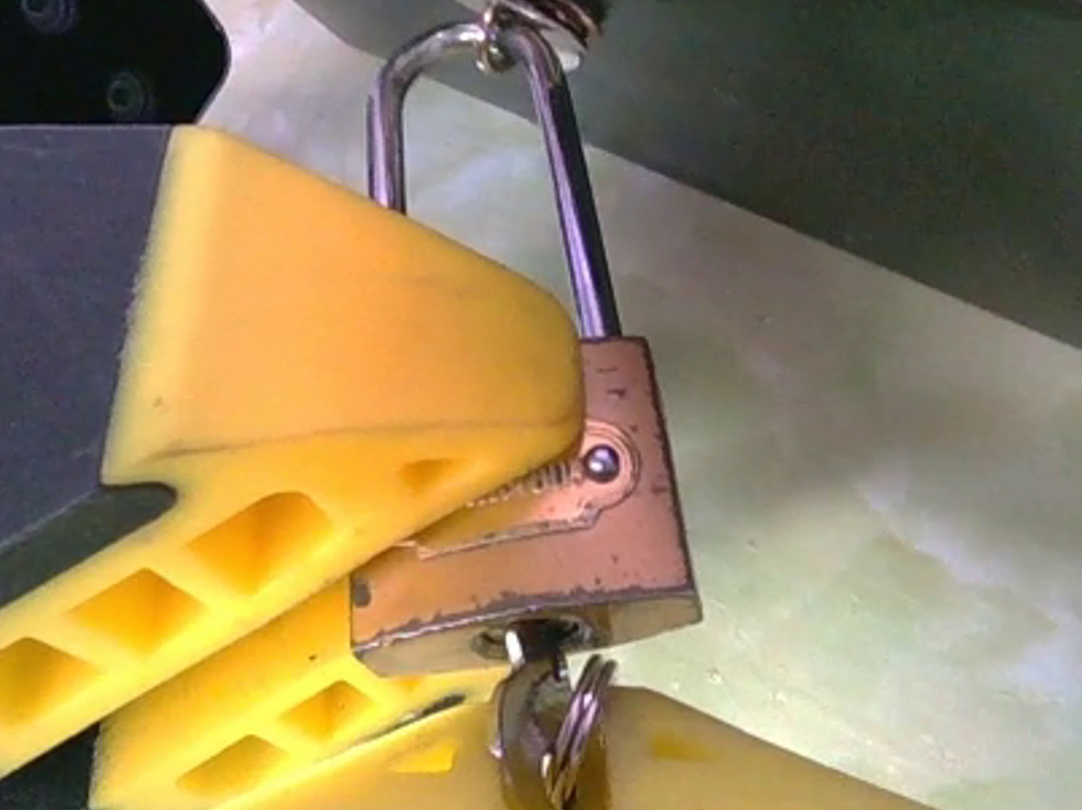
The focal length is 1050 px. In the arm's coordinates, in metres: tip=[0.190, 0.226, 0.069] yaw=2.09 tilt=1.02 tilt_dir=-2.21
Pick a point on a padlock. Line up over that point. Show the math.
Padlock: pixel (571, 550)
Spot straight below the gripper: (795, 778)
Error right in the picture ≈ 0.010 m, after correcting for the viewing angle (in raw pixels, the point is left of the landing spot)
Error up in the picture ≈ 0.014 m
Picture right, in the arm's axes = (cos(yaw), sin(yaw)) = (cos(2.09), sin(2.09)) = (-0.496, 0.868)
Picture up, in the arm's axes = (-sin(yaw), cos(yaw)) = (-0.868, -0.496)
Move = error right * picture right + error up * picture up = 0.010 * (-0.496, 0.868) + 0.014 * (-0.868, -0.496) = (-0.017, 0.002) m
Goal = tip + move = (0.190, 0.226) + (-0.017, 0.002) = (0.173, 0.228) m
Distance to move = sqrt((-0.017)^2 + 0.002^2) = 0.017 m
Already lined up (within 0.02 m)? 0.017 < 0.02, so yes
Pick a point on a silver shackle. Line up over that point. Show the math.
Silver shackle: pixel (507, 41)
Spot straight below the gripper: (795, 778)
Error right in the picture ≈ 0.000 m
Error up in the picture ≈ 0.078 m
Picture right, in the arm's axes = (cos(yaw), sin(yaw)) = (cos(2.09), sin(2.09)) = (-0.496, 0.868)
Picture up, in the arm's axes = (-sin(yaw), cos(yaw)) = (-0.868, -0.496)
Move = error right * picture right + error up * picture up = 0.000 * (-0.496, 0.868) + 0.078 * (-0.868, -0.496) = (-0.068, -0.039) m
Goal = tip + move = (0.190, 0.226) + (-0.068, -0.039) = (0.122, 0.187) m
Distance to move = sqrt((-0.068)^2 + (-0.039)^2) = 0.078 m
Already lined up (within 0.02 m)? 0.078 >= 0.02, so no
